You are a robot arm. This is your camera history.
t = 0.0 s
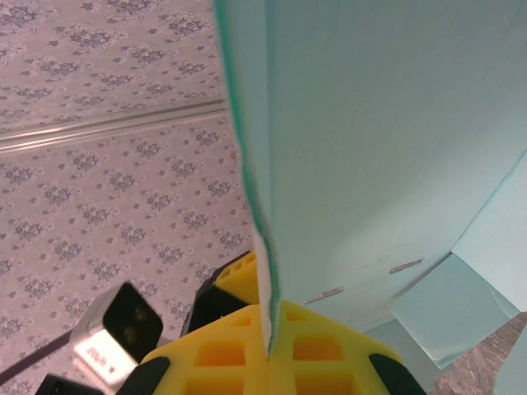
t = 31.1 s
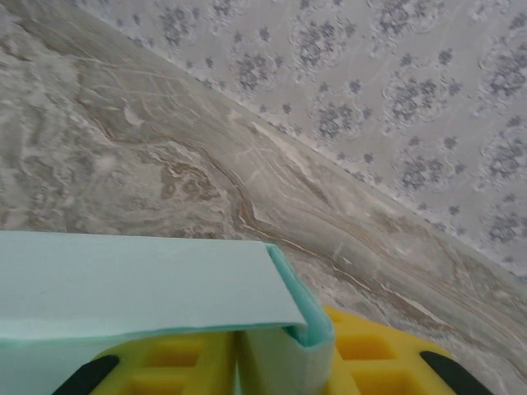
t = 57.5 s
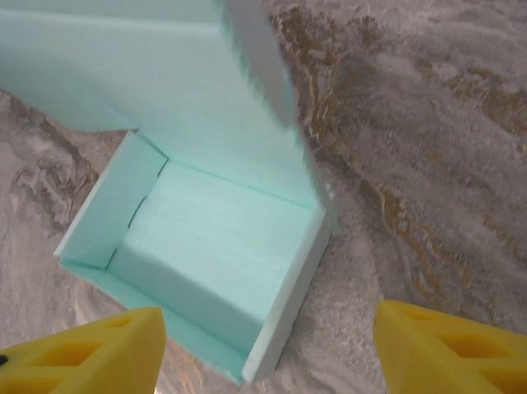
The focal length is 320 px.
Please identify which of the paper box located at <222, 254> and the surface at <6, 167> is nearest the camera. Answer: Closer: the paper box located at <222, 254>
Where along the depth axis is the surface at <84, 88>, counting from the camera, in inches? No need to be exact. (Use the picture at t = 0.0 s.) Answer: The camera is 22 inches from the surface at <84, 88>.
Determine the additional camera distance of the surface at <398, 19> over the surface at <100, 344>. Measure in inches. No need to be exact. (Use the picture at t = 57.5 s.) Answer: Approximately 7 inches.
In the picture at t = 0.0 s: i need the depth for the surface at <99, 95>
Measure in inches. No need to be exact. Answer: Its depth is about 23 inches.
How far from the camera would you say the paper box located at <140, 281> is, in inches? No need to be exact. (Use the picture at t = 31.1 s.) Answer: It's 3 inches away.
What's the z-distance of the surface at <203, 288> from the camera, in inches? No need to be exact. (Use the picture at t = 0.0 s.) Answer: Around 10 inches.
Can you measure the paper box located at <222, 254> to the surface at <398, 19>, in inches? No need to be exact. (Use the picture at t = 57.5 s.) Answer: They're about 9 inches apart.
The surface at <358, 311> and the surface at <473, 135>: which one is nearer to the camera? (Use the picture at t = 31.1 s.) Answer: The surface at <358, 311> is closest.
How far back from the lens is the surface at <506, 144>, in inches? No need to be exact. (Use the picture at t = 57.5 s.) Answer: It's 7 inches away.
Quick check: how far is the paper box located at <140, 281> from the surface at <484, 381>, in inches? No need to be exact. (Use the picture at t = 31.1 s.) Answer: approx 12 inches
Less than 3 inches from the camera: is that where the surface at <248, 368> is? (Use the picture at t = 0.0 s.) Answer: yes
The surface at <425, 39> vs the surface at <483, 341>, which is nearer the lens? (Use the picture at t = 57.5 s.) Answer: The surface at <483, 341> is in front.
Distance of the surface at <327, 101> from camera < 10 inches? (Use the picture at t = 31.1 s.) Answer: no
